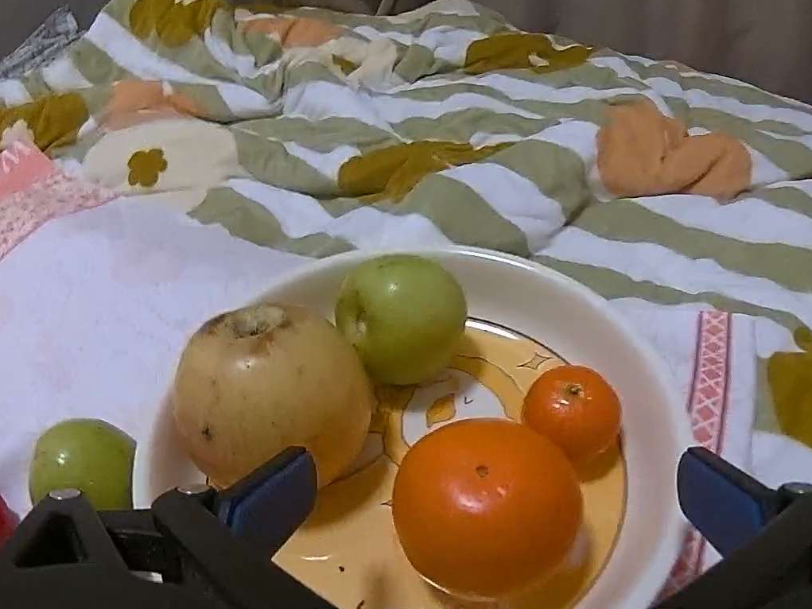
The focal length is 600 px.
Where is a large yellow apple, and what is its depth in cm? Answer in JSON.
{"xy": [270, 389], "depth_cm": 17.6}
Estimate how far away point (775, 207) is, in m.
0.690
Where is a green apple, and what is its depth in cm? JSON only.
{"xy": [402, 318], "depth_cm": 22.3}
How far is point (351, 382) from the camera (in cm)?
19.6
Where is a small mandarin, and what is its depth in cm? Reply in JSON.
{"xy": [573, 411], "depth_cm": 20.8}
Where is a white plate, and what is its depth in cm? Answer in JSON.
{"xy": [600, 336], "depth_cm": 24.5}
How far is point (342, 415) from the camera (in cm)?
19.0
